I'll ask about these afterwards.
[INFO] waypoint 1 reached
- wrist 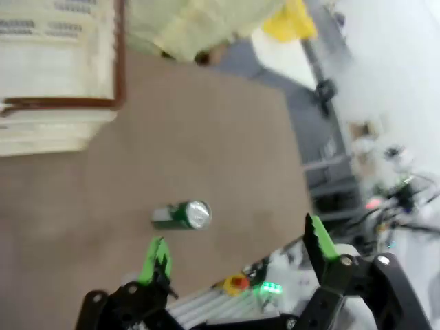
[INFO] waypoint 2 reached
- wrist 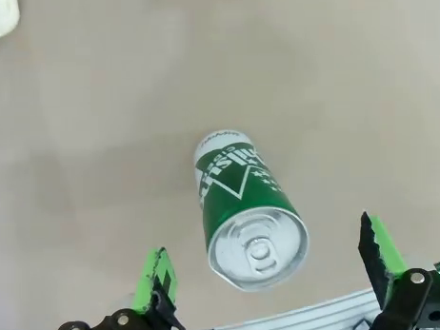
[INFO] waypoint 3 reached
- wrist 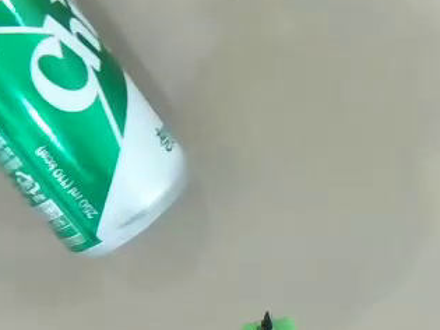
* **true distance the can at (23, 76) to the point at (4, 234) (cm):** 9.5
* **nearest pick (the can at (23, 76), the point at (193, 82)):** can at (23, 76)
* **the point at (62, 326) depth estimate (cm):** 22.4
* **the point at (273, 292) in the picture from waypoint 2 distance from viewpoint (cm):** 35.3
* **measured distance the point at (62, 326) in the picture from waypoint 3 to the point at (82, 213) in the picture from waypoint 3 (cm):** 9.8
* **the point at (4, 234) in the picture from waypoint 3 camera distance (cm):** 20.9
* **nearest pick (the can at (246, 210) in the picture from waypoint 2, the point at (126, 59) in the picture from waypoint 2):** can at (246, 210) in the picture from waypoint 2
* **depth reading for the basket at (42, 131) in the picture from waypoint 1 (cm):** 27.2
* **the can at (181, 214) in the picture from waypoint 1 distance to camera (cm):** 40.8
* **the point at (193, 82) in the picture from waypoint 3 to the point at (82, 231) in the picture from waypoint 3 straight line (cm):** 7.0
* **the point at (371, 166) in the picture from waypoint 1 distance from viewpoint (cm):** 265.4
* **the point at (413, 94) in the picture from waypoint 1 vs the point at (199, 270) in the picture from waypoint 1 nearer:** point at (199, 270) in the picture from waypoint 1
